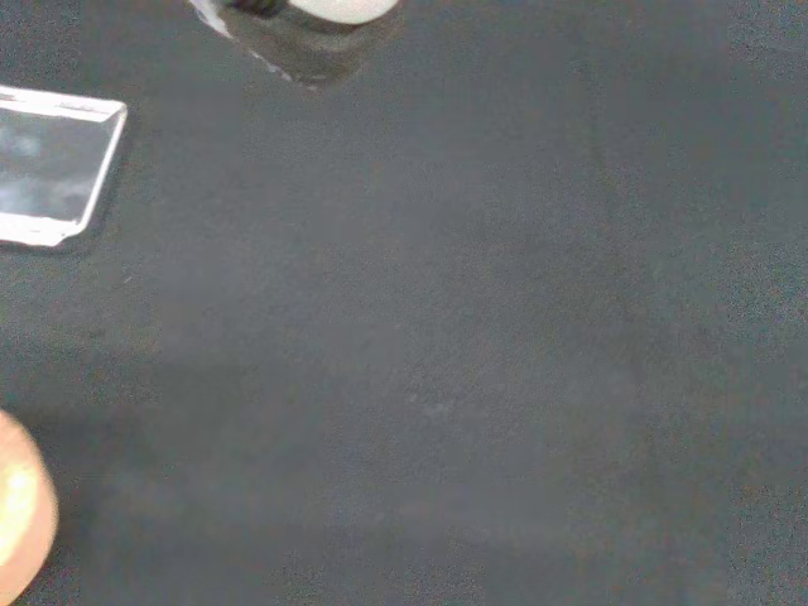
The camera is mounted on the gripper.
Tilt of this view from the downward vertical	39°
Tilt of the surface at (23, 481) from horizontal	6°
